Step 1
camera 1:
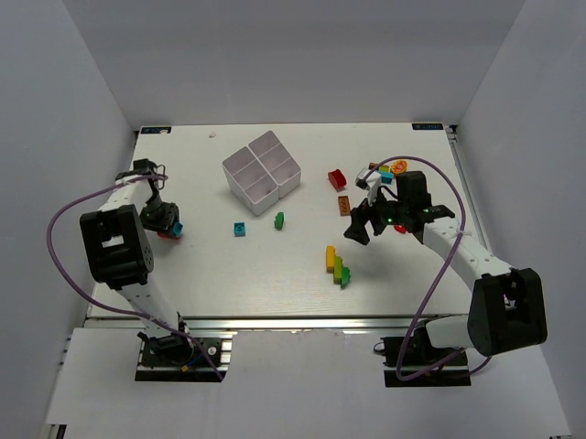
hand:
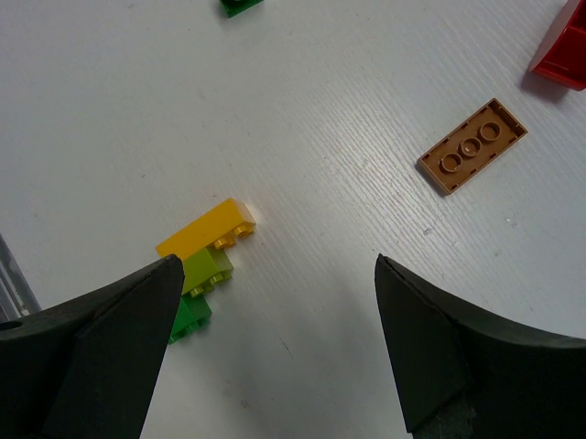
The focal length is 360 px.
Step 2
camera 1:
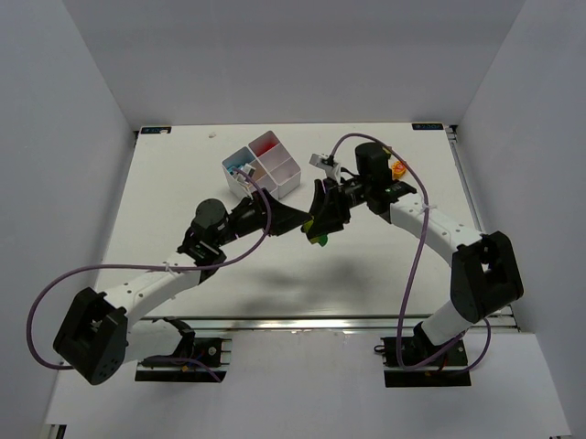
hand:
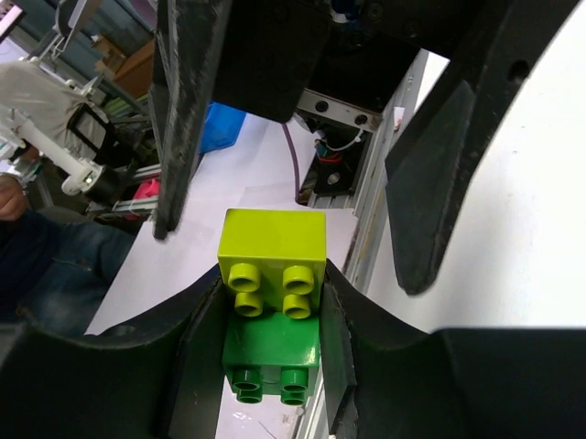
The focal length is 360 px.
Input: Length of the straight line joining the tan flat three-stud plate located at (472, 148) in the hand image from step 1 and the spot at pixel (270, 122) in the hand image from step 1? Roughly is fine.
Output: approximately 143 millimeters
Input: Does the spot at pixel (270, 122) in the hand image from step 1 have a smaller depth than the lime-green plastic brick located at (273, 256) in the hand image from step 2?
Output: no
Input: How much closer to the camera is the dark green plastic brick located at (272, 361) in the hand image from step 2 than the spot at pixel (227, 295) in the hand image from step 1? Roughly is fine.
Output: 153 millimeters
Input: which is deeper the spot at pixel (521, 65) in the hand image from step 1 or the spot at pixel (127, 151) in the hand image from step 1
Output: the spot at pixel (127, 151) in the hand image from step 1
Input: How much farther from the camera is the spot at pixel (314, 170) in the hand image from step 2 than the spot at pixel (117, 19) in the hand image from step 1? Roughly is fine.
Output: 269 millimeters
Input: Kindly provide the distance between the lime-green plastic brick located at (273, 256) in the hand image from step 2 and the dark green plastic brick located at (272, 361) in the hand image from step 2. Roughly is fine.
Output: approximately 37 millimeters
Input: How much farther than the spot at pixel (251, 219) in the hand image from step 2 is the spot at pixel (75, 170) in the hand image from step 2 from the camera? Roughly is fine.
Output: approximately 873 millimeters
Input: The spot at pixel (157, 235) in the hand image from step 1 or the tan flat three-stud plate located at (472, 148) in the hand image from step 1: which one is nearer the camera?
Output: the tan flat three-stud plate located at (472, 148) in the hand image from step 1
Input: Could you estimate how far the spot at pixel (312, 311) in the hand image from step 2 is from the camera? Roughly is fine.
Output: approximately 120 millimeters
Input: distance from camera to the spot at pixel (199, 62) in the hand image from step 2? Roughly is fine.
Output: approximately 96 millimeters
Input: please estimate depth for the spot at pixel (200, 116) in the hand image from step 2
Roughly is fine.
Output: approximately 99 millimeters
